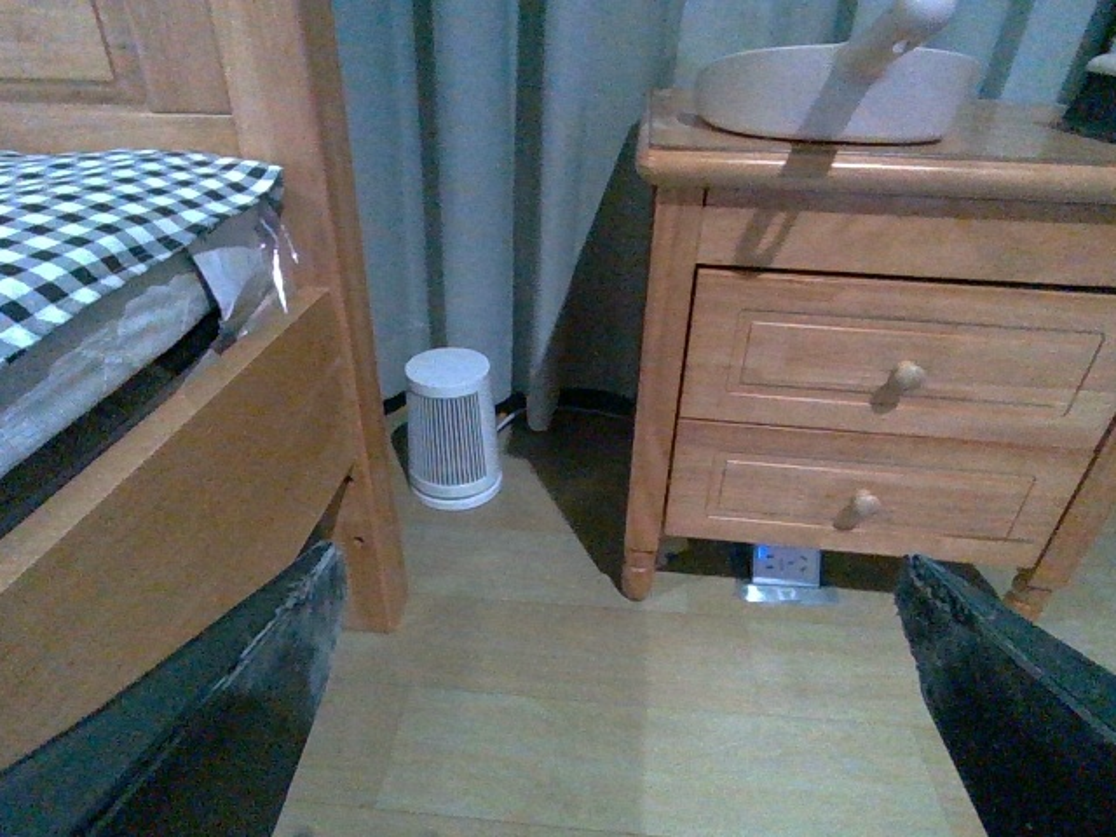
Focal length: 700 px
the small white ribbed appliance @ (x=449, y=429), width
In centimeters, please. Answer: About 12.2 centimeters
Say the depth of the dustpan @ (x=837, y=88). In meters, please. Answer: About 0.517 meters
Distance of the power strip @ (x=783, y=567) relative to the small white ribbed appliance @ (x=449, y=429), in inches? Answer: About 17.7 inches
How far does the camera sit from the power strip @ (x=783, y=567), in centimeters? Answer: About 81.5 centimeters
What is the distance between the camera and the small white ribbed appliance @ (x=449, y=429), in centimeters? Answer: About 91.7 centimeters
